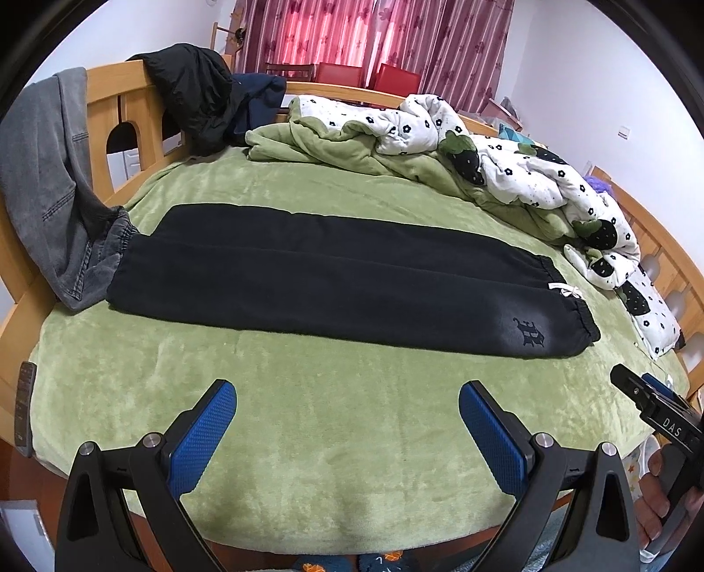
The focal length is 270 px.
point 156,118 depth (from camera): 483 mm
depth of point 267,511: 193 mm
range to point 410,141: 693 mm
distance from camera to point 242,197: 567 mm
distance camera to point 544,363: 375 mm
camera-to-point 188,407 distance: 243 mm
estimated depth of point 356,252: 475 mm
